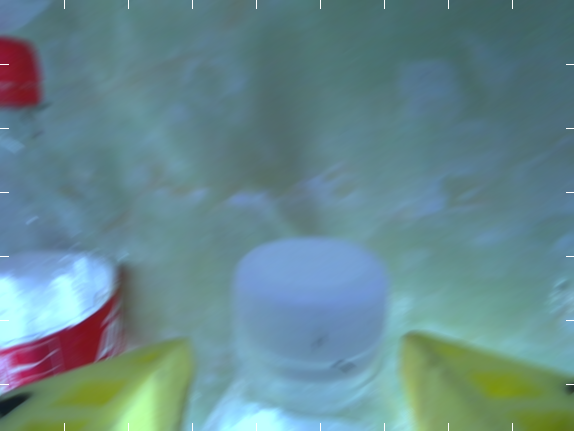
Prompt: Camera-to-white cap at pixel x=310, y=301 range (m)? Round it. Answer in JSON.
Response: {"answer_m": 0.07}

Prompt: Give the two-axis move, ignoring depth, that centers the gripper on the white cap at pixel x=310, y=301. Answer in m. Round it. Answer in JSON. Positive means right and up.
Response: {"right_m": 0.00, "up_m": 0.03}

